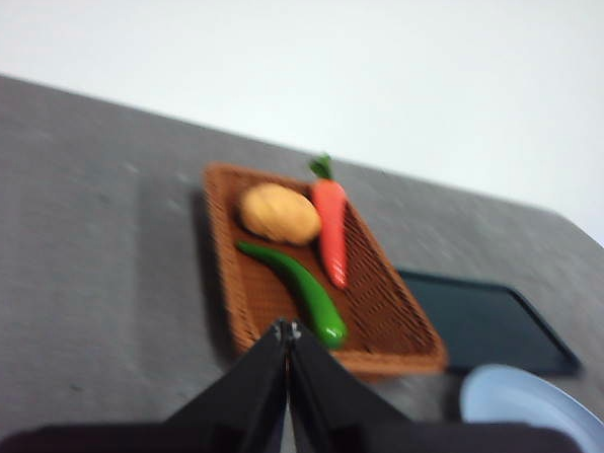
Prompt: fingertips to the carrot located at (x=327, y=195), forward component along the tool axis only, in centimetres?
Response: about 42 centimetres

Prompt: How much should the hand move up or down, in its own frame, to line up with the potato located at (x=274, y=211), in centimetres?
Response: down 7 centimetres

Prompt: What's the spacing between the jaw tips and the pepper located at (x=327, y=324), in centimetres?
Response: about 29 centimetres

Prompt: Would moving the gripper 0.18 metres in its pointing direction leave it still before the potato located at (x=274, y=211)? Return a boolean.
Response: true

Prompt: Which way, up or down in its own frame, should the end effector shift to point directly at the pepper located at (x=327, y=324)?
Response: down

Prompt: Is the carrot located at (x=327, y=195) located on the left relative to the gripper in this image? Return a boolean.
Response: false

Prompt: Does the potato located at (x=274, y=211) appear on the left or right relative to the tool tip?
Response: left

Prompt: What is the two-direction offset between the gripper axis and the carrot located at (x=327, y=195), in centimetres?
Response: right 5 centimetres, then down 7 centimetres

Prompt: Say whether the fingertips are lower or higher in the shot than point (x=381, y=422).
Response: higher

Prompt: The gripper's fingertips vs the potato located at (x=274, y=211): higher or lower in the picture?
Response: lower

